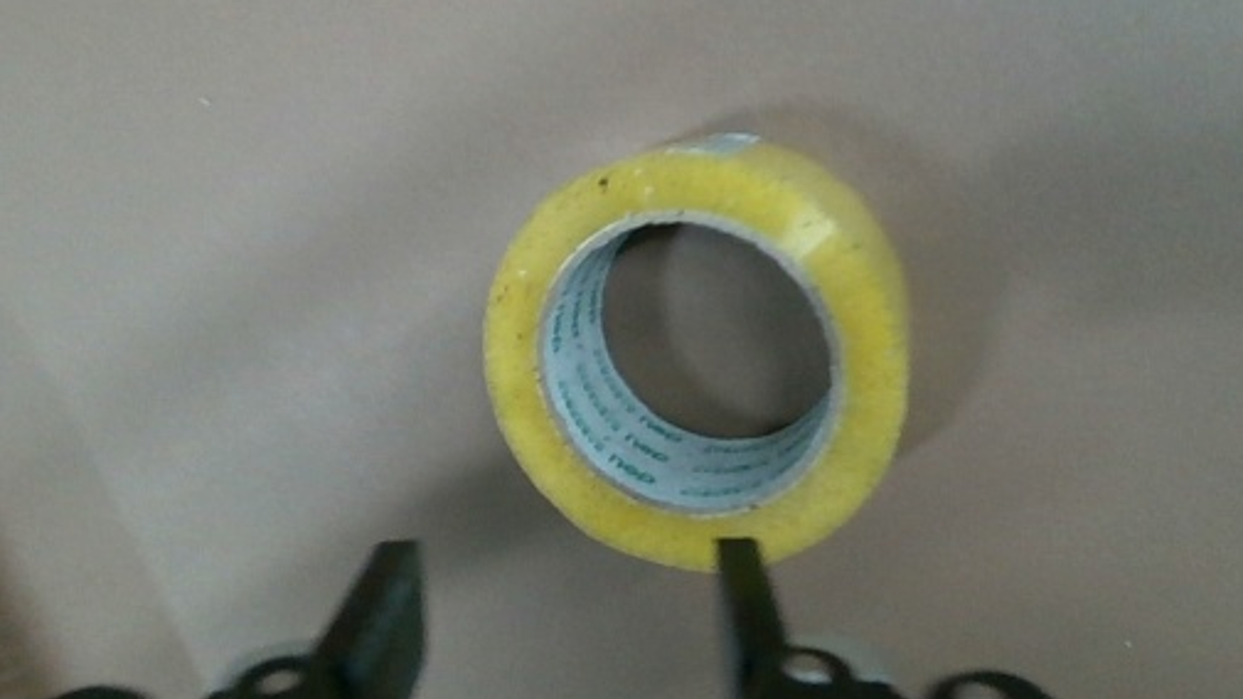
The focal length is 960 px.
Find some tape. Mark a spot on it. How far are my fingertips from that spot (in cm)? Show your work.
Where the fingertips would meet: at (567, 582), depth ≈ 16.4 cm
Tape: at (655, 488), depth ≈ 24.2 cm
Ahead = object depth - fingertip depth = 24.2 - 16.4 = 7.8 cm
Right of the fingertips ≈ 1.7 cm
Down from the fingertips ≈ 0.5 cm
Total distance = √(ahead² + right² + down²) = √(7.8² + 1.7² + 0.5²) = 8.0 cm
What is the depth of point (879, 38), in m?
0.25
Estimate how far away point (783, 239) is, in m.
0.21
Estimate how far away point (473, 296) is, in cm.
30.0
